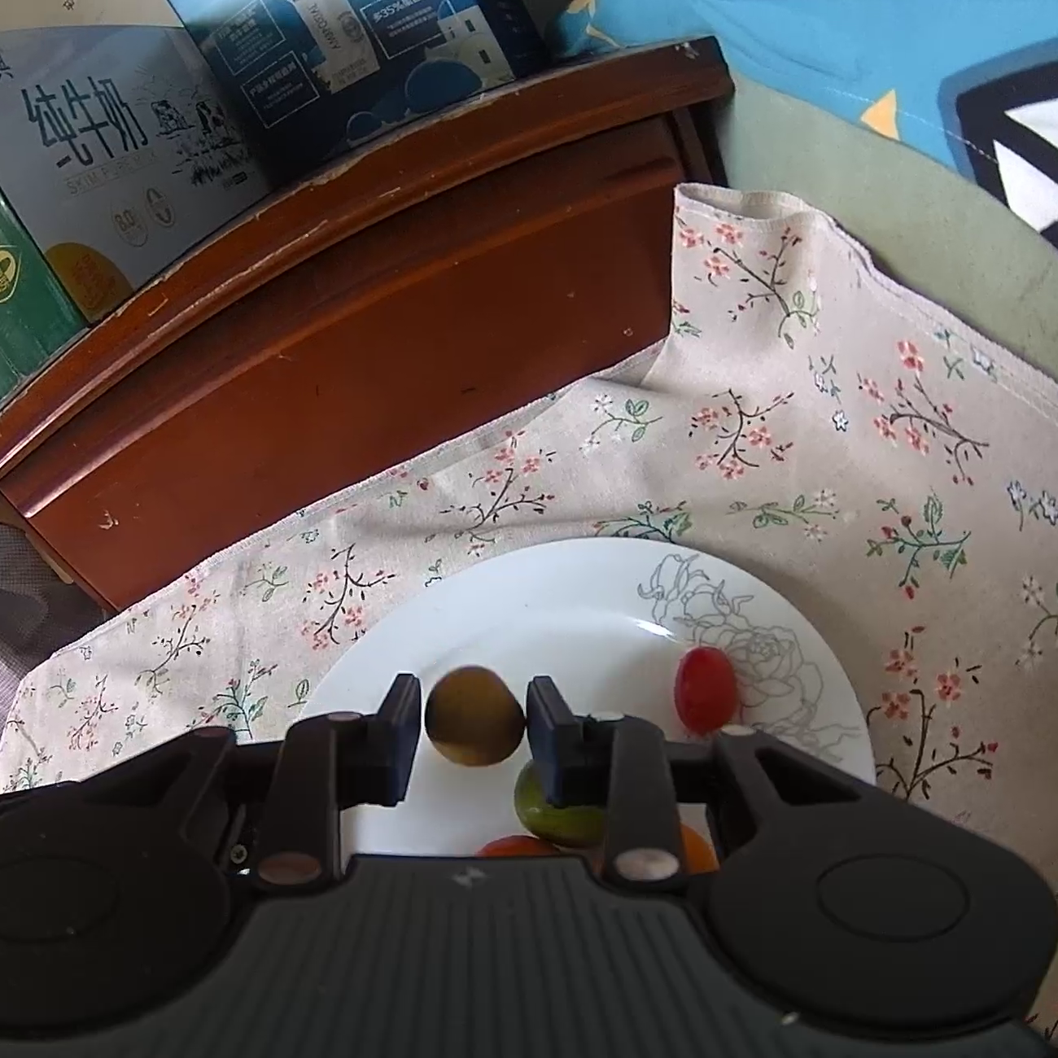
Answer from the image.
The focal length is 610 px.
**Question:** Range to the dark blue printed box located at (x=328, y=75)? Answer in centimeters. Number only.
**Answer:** 35.7

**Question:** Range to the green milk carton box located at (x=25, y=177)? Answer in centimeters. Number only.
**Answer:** 19.4

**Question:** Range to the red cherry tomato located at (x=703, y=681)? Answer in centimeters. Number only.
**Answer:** 16.8

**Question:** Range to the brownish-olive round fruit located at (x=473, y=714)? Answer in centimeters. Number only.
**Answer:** 13.3

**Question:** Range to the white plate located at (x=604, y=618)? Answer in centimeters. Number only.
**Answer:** 21.5

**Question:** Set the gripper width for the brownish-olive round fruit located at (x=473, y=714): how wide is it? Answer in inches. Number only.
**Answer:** 0.9

